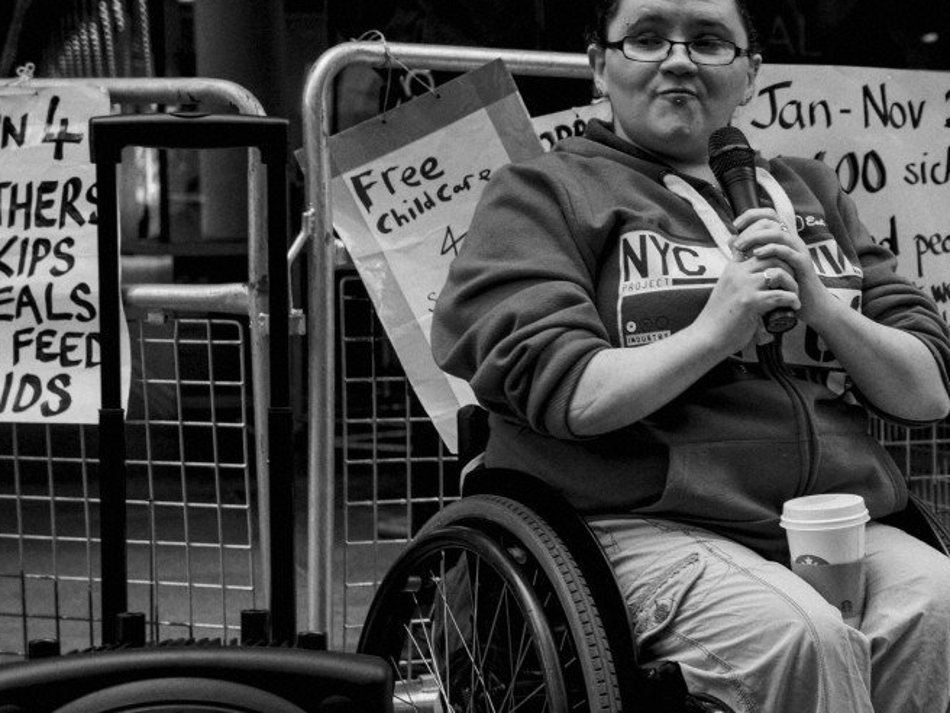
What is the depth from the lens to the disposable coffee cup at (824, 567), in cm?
228.3
